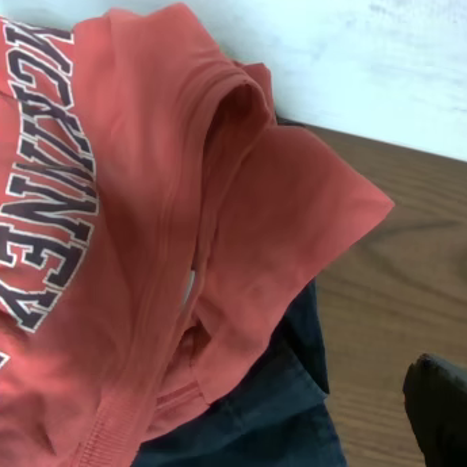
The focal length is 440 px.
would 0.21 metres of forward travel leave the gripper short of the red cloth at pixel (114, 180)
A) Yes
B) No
B)
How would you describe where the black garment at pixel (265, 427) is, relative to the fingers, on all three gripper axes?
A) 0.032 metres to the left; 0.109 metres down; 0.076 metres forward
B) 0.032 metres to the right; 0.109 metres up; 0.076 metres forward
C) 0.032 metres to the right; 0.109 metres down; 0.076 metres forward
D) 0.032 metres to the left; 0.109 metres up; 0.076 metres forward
C)
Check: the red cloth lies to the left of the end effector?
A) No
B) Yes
B)
